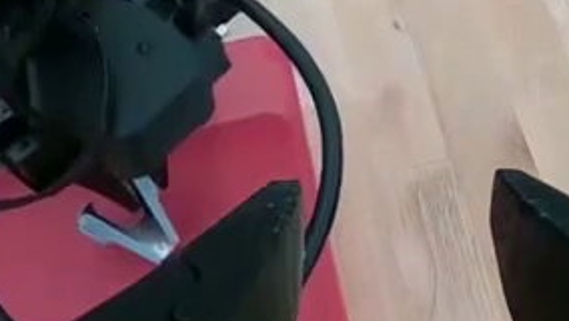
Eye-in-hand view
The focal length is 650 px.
[INFO] sensor-to-remover located at x=135, y=229 distance: 14.8 inches
[INFO] distance the remover located at x=135, y=229 to the spot at x=157, y=299: 12.5 inches
[INFO] distance between the spot at x=549, y=231 and the spot at x=149, y=225: 12.6 inches
[INFO] real distance the spot at x=379, y=75 to the spot at x=151, y=243: 6.9 inches
[INFO] the spot at x=345, y=95 depth (from camera): 16.3 inches
